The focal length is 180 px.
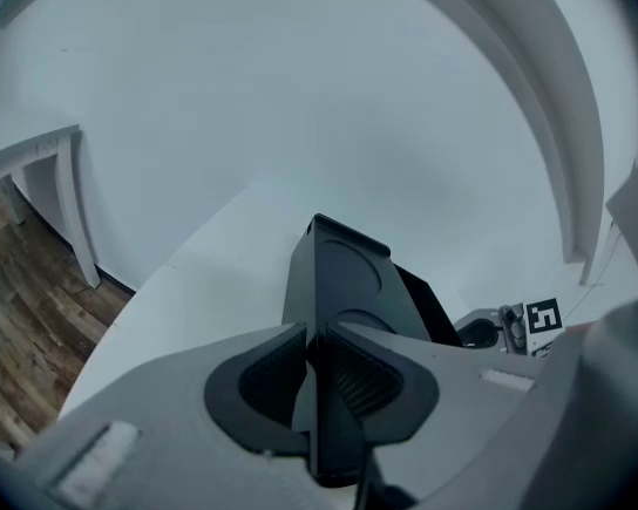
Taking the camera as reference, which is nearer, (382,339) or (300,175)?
(382,339)

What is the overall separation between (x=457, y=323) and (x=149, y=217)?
33.97 inches

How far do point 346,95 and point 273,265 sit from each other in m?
0.311

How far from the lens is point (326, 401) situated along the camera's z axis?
0.319 ft

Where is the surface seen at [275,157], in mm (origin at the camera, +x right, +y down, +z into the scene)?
(-84, -188, 305)

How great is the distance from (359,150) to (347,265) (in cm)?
24.5

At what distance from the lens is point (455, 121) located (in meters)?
0.251

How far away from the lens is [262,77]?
0.212m

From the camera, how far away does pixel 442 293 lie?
481 millimetres

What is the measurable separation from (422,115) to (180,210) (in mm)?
571

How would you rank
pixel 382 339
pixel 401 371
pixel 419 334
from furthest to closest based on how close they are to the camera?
pixel 419 334 > pixel 382 339 > pixel 401 371

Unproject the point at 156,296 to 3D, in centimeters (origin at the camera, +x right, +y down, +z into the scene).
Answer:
(-14.4, 4.0, 12.2)

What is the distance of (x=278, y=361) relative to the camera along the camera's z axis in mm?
80

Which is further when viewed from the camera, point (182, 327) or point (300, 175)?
point (300, 175)

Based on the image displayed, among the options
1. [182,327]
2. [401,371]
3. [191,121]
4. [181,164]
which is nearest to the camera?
[401,371]

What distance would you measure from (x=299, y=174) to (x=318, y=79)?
17.9 centimetres

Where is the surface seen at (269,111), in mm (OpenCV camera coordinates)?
(-88, -256, 252)

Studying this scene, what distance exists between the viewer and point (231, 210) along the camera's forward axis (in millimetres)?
263

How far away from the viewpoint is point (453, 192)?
344 millimetres

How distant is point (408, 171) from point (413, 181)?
2.4cm

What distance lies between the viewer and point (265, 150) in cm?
29.5

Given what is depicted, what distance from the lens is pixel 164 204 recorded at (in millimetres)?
340

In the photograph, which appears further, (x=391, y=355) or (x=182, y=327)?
(x=182, y=327)
